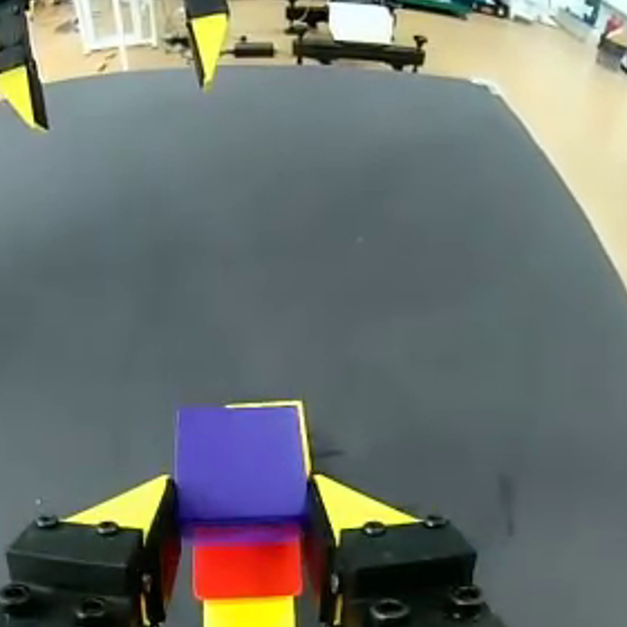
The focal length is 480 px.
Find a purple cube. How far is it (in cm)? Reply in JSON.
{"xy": [240, 473], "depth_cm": 10.3}
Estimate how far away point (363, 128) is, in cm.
45.6
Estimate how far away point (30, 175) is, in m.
0.417
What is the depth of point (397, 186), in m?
0.399
